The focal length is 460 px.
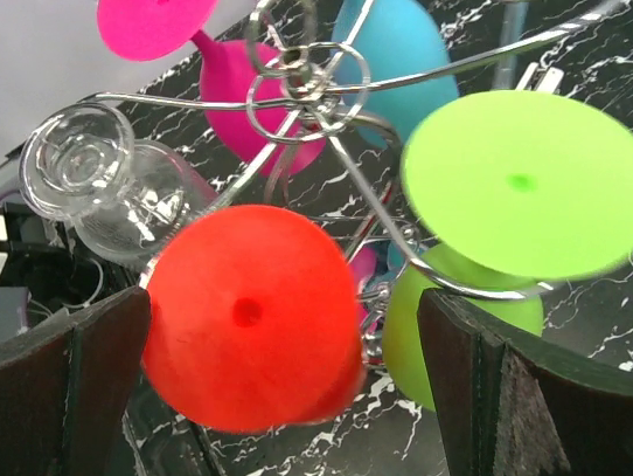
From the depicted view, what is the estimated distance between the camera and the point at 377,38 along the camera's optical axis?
0.27 metres

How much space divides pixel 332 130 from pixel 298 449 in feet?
1.17

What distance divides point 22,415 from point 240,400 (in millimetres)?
71

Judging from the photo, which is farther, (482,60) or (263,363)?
(482,60)

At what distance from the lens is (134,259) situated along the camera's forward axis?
224 millimetres

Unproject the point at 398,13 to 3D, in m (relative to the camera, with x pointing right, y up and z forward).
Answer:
(0.047, 0.129, 0.266)

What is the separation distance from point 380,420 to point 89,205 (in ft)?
1.14

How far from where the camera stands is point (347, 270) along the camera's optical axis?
0.499 ft

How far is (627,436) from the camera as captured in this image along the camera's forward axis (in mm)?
57

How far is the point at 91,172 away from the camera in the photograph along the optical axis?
0.634 ft

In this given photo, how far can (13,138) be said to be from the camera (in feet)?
2.32

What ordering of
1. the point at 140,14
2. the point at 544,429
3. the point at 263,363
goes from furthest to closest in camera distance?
the point at 140,14 → the point at 263,363 → the point at 544,429

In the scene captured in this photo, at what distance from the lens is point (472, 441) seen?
0.10 metres

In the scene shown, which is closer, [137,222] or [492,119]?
[492,119]

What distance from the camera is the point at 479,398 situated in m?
0.10

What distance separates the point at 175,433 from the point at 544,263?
45.7cm

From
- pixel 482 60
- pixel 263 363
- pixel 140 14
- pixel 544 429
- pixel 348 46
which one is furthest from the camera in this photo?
pixel 140 14

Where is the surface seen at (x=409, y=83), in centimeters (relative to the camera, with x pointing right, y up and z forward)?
(3.9, 6.5, 19.3)

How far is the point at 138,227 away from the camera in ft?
0.71

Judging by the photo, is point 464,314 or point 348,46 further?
point 348,46

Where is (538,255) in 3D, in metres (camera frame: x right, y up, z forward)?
(0.063, -0.005, 0.130)

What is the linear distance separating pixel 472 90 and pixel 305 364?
1.686 feet

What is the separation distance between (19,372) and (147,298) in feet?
0.23
